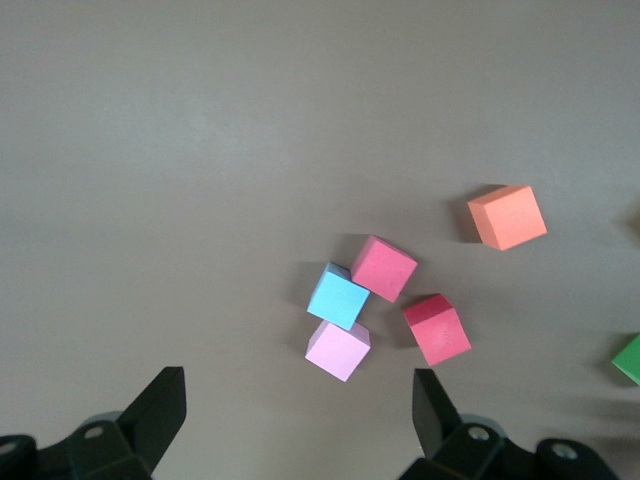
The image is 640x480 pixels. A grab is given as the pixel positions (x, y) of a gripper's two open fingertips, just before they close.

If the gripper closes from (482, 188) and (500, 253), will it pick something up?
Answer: Yes

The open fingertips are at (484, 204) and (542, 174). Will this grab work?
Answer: No

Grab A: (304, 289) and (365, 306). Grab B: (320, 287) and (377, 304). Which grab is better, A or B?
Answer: A

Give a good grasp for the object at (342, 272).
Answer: [[309, 282], [364, 308]]

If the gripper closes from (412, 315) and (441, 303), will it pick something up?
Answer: No

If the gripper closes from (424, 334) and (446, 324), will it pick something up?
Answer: No

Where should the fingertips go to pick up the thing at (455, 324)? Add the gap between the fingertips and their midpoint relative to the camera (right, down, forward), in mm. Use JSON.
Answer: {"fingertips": [[407, 340], [462, 315]], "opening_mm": 81, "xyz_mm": [153, 114, 528]}

